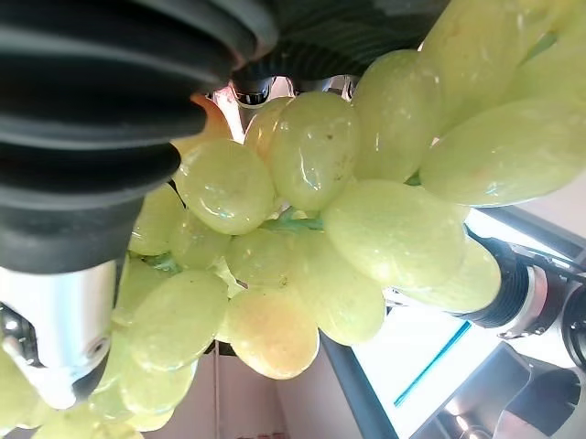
what is distance of pixel [191, 313] to the camera Answer: That's 0.089 m.
State how much farther from the camera pixel [566, 284] is than pixel [374, 256]. Answer: I'd say 0.143 m.
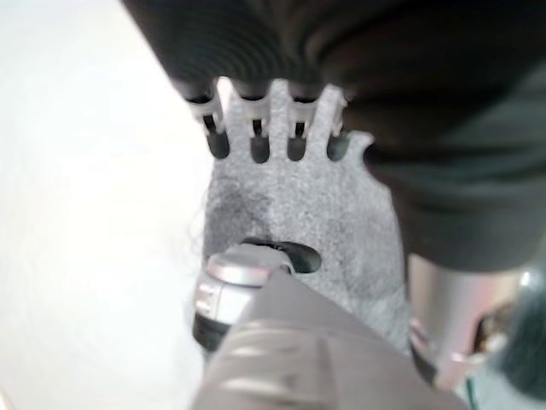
what is distance of pixel [254, 235] to the camera Answer: That's 0.648 m.
State how much farther from the camera pixel [322, 217] is than pixel [213, 108]. Answer: I'd say 0.534 m.
